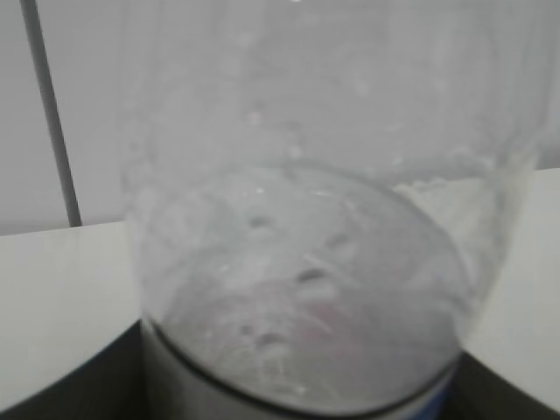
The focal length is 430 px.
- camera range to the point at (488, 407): 2.7 in.
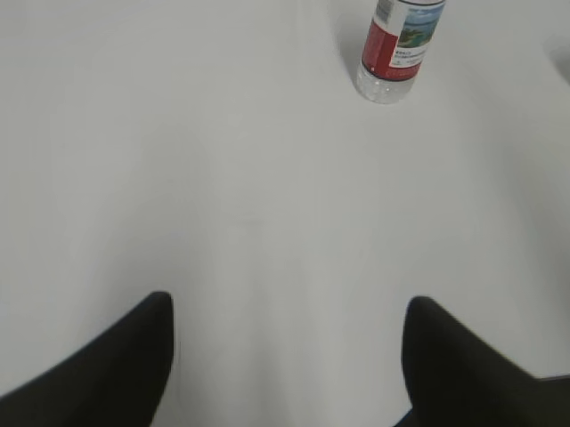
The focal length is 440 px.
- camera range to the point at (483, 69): 20.9 in.
